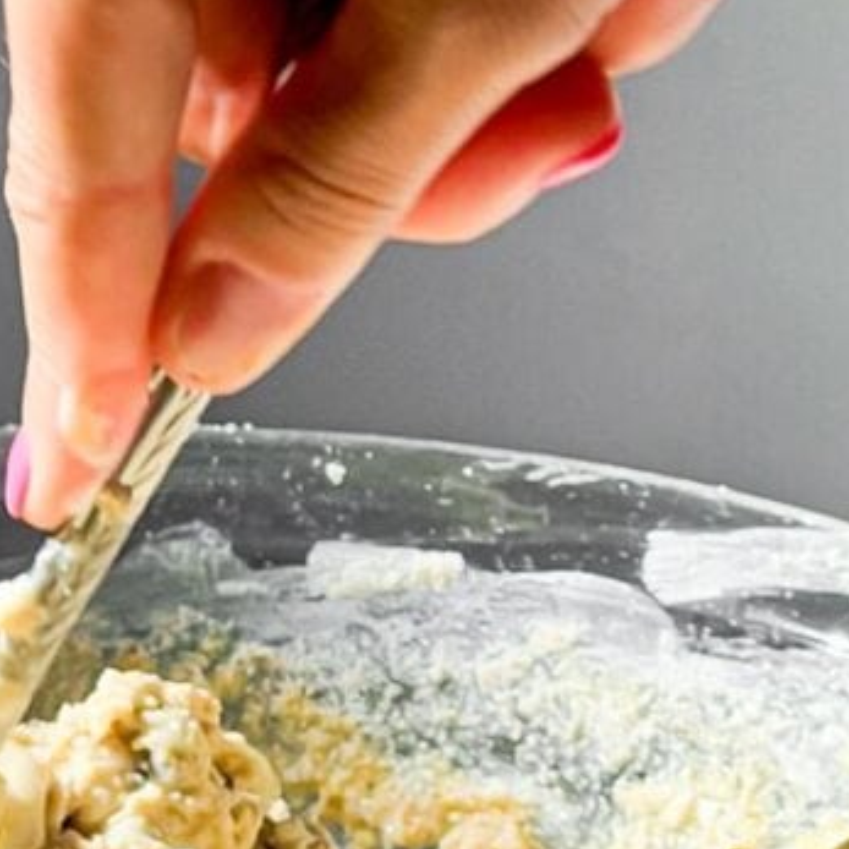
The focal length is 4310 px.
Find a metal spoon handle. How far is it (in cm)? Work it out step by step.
Location: (106, 524)
Edge pixels: (20, 678), (187, 385)
Apparent size = sqrt((187 - 20)**2 + (678 - 385)**2) = 337 px
True size ~ 4.3 cm
Distance from the camera = focal length * true size / apparent size = 4310 * 4.3 / 337 = 55.0 cm
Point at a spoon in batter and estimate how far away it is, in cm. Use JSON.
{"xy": [33, 634], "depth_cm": 55.8}
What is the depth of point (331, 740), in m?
0.606
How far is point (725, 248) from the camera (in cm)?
68.4
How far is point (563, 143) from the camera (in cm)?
51.0
